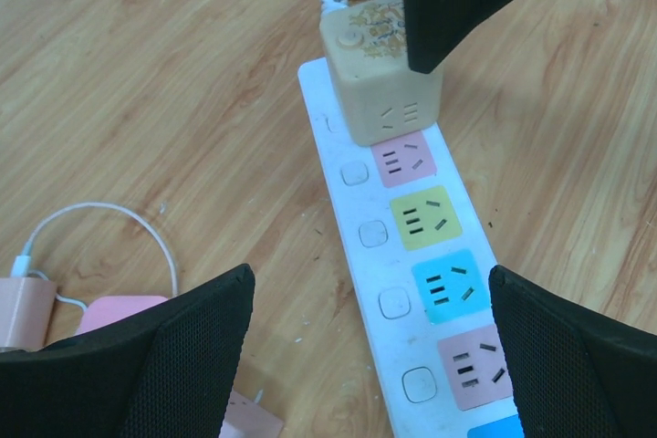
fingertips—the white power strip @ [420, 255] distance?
Roughly 7.3 centimeters.
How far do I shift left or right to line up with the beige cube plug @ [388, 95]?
Right by 0.7 centimeters.
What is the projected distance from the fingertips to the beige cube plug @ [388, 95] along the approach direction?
Roughly 10.5 centimeters.
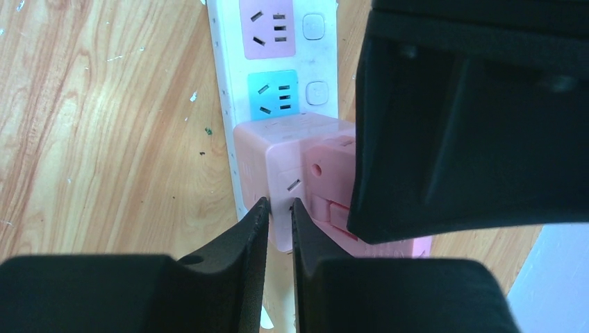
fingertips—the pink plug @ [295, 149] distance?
Roughly 2.8 centimeters.
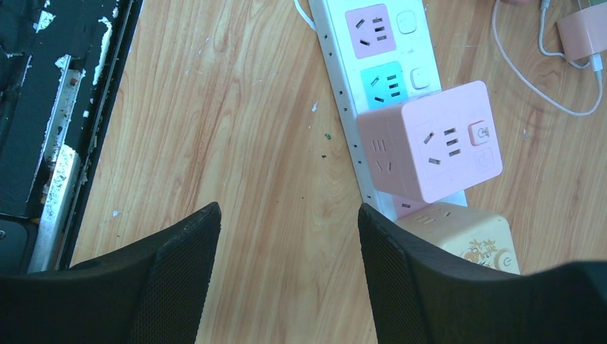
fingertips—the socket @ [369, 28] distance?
Roughly 15.1 centimeters.
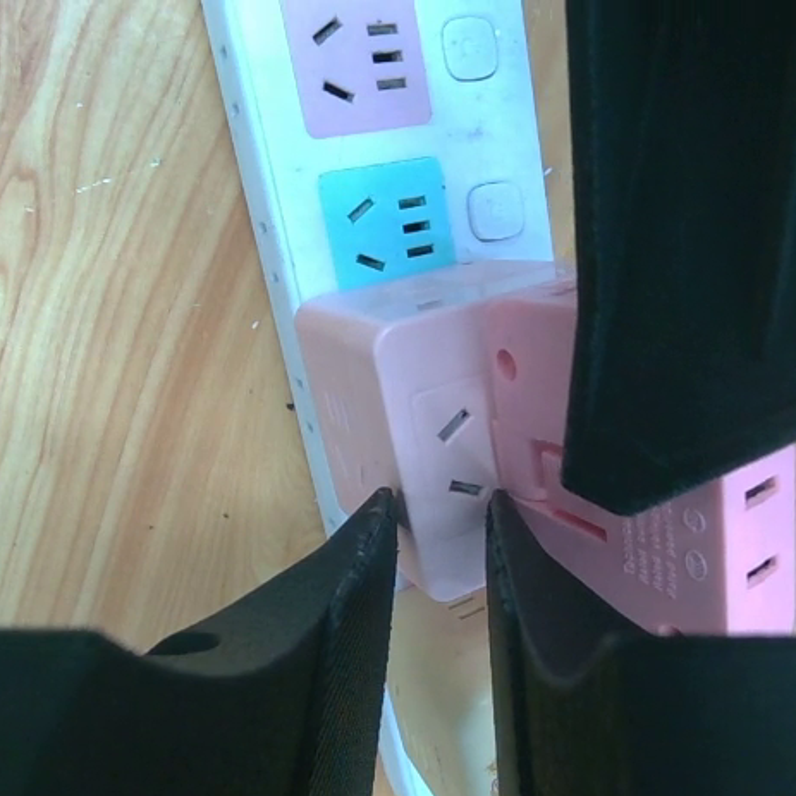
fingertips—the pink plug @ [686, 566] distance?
Roughly 5.5 centimeters.
